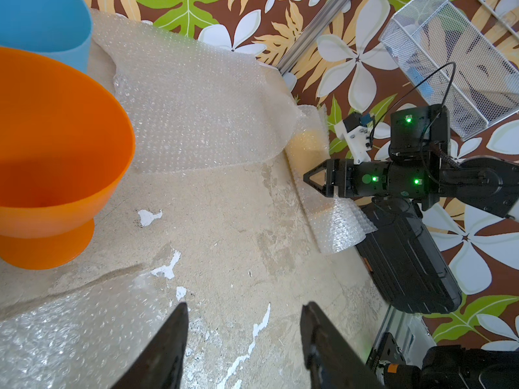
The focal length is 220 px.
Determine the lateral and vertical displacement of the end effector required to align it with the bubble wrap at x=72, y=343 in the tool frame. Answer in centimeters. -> 15.8 left, then 11.5 down
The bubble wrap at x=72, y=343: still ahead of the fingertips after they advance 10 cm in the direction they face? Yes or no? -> No.
